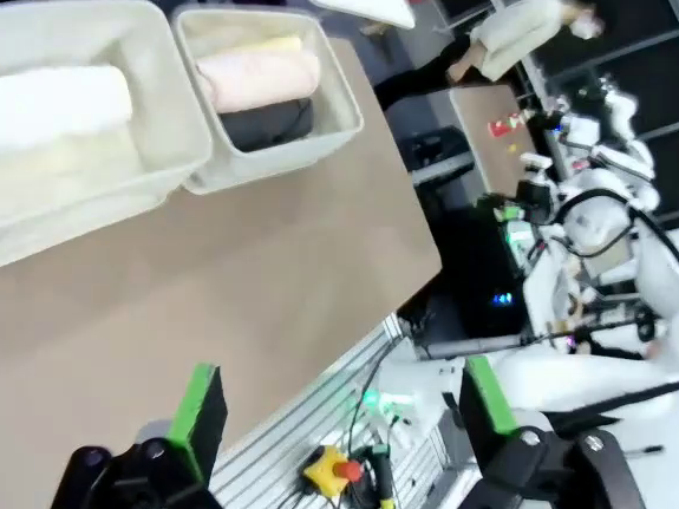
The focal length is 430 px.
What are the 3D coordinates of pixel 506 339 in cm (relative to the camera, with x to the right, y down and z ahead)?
(81.6, 41.6, 195.7)

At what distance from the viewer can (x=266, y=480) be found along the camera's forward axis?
0.682m

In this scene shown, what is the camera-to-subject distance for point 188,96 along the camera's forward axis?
428 mm

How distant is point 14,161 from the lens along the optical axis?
371 millimetres

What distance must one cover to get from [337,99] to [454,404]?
640 mm

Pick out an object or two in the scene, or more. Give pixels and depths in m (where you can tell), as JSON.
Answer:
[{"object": "white towel", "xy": [41, 104], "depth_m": 0.350}, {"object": "pink-cream towel", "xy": [260, 74], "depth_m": 0.515}, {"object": "red stop button", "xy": [339, 471], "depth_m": 0.707}, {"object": "pale yellow towel", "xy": [255, 45]}, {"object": "dark grey towel", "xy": [268, 123], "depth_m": 0.586}]

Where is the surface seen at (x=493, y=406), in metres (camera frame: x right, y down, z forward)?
(0.043, 0.043, 0.109)

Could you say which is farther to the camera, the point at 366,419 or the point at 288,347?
the point at 366,419

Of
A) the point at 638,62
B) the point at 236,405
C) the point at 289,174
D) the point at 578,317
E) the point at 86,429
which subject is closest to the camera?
the point at 86,429

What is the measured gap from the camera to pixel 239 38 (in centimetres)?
59.5

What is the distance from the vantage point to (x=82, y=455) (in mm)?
90

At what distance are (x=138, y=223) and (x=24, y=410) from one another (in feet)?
0.857

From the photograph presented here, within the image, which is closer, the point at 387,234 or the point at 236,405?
the point at 236,405

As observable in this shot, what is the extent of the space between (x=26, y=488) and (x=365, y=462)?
688 millimetres

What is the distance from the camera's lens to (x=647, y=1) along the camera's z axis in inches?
100.40

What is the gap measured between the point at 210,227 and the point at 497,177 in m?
1.501

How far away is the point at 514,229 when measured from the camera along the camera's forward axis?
173.5cm

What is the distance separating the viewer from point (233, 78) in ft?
1.589
